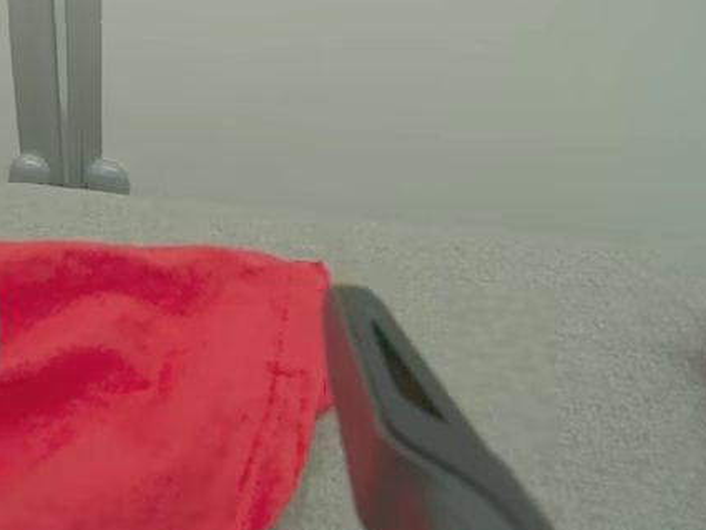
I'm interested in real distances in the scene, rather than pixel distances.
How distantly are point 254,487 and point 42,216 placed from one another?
20.1 cm

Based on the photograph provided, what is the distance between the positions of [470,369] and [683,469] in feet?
0.230

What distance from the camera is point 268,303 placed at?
0.981 feet

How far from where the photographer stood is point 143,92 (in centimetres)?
66.6

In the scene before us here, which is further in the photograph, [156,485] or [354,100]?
[354,100]

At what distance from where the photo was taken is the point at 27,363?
23.0 centimetres

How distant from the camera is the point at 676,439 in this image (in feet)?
1.005

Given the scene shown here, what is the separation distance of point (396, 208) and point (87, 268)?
0.476 m

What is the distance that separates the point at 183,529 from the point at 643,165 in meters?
0.596

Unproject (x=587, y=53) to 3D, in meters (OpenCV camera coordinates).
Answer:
(0.168, -0.157, 0.669)

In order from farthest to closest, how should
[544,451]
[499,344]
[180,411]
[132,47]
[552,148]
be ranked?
[552,148]
[132,47]
[499,344]
[544,451]
[180,411]

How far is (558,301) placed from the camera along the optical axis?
37.3 centimetres

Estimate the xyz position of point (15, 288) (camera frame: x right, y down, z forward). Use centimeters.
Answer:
(-10.7, 0.8, 24.8)

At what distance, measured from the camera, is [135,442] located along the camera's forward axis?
0.733 ft

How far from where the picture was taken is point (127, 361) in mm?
249

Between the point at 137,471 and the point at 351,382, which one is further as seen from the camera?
the point at 137,471

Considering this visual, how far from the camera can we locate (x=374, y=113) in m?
0.685

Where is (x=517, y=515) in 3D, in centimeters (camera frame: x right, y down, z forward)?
(1.4, 2.2, 7.9)

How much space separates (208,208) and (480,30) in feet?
1.092

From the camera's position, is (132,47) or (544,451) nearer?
(544,451)

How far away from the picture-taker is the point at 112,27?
63.5 cm

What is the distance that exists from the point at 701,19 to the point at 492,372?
0.449 m

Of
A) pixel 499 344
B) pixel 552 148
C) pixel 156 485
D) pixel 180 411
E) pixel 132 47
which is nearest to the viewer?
pixel 156 485
